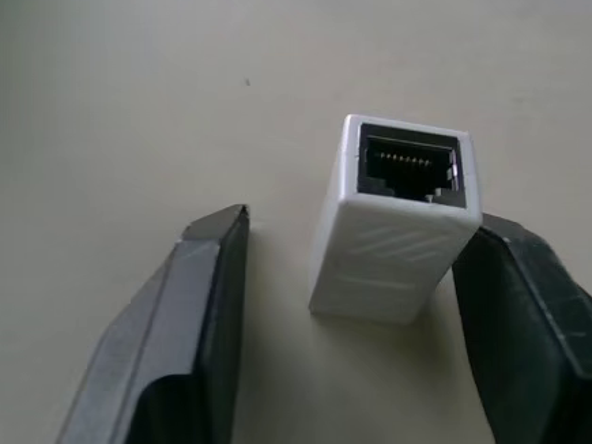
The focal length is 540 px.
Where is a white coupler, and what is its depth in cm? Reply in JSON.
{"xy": [393, 222], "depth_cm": 8.0}
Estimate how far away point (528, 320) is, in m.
0.069
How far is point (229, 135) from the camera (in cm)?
11.8
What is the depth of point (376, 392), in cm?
9.3
